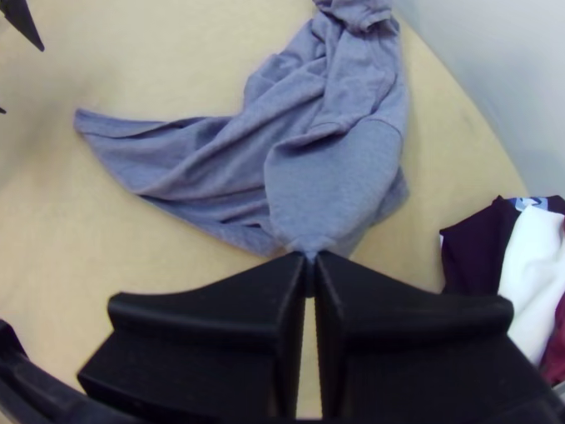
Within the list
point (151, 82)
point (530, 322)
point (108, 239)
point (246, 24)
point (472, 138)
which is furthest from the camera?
point (472, 138)

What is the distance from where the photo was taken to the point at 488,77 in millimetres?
384

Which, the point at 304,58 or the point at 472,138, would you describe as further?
the point at 472,138

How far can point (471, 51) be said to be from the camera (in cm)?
37.7

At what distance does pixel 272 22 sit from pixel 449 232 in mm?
338

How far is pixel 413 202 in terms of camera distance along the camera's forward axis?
11.95 inches

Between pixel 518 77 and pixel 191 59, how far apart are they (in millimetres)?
522

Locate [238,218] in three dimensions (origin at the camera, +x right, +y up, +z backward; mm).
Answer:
(-40, -6, -257)

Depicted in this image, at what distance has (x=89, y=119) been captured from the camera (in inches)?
9.56

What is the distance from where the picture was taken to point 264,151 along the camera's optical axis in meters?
0.247

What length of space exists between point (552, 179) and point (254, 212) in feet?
1.862

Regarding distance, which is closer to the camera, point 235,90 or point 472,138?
point 235,90

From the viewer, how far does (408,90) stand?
0.325 meters

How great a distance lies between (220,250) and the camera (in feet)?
0.873

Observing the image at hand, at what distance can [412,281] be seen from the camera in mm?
291

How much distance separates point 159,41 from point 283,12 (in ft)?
0.552

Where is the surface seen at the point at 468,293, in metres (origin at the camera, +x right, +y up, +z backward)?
(0.181, -0.087, -0.234)
